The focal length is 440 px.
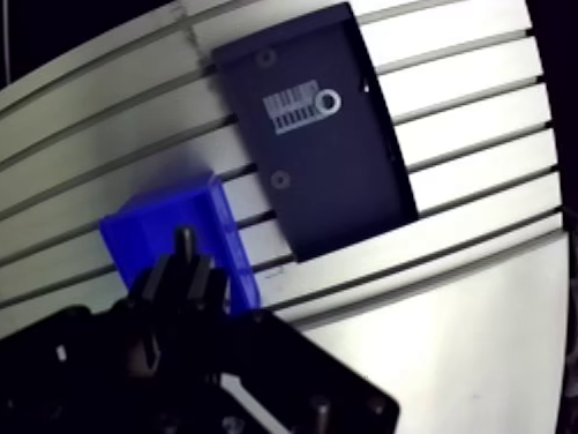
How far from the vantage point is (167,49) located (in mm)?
372

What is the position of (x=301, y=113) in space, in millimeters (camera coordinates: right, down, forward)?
(12, -93, 392)

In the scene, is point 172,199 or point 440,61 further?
point 440,61

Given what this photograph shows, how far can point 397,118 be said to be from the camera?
408 mm

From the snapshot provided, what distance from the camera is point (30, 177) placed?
15.87 inches

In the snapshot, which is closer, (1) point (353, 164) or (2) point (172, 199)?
(2) point (172, 199)

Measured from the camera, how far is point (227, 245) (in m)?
0.363

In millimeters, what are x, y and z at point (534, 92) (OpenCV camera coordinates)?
(257, -130, 397)

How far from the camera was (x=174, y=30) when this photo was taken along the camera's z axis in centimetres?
37.3

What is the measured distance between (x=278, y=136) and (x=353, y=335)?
0.227 m

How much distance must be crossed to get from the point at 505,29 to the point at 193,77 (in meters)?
0.311

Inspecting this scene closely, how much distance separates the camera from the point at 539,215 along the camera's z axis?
0.446 m

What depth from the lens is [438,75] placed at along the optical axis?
390 millimetres

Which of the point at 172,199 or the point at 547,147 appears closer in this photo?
the point at 172,199

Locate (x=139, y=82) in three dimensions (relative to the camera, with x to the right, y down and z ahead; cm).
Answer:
(-13.8, -12.6, 38.1)

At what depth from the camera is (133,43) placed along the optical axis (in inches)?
14.70

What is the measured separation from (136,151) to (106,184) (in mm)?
45

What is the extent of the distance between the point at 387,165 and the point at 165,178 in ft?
0.695

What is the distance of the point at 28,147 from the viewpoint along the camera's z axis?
0.392 meters

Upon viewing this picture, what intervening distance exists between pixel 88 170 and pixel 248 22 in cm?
21.0

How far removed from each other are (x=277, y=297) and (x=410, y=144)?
0.674 ft

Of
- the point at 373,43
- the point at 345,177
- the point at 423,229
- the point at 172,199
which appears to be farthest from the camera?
the point at 423,229

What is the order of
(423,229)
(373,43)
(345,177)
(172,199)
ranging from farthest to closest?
(423,229) > (345,177) > (373,43) > (172,199)
